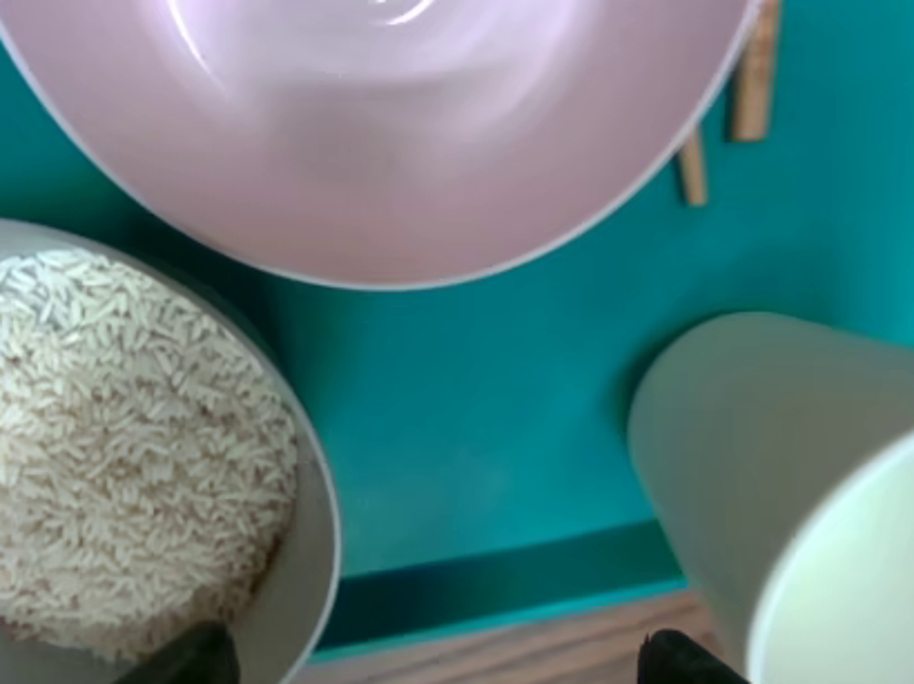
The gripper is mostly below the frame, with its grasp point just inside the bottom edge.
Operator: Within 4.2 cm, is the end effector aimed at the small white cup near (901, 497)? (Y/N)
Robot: N
